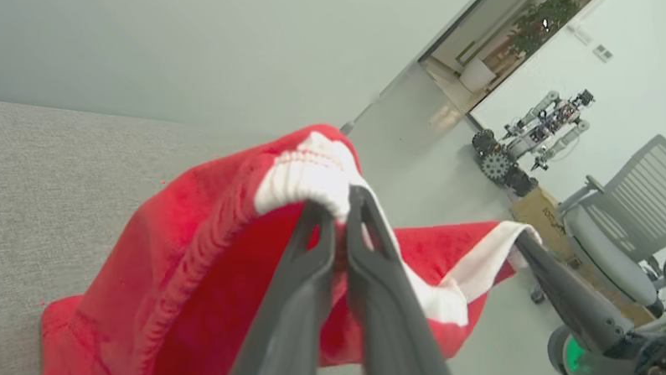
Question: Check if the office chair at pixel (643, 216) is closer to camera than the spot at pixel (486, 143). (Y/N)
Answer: Y

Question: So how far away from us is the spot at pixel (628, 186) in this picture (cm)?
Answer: 182

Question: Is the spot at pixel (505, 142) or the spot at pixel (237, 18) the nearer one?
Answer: spot at pixel (237, 18)

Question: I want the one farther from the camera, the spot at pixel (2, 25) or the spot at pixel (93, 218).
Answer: spot at pixel (2, 25)

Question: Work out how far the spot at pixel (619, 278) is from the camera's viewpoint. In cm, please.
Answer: 164

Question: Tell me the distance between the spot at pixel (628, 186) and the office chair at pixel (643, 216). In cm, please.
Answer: 14

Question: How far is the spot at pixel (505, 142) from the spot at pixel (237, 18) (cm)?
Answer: 268

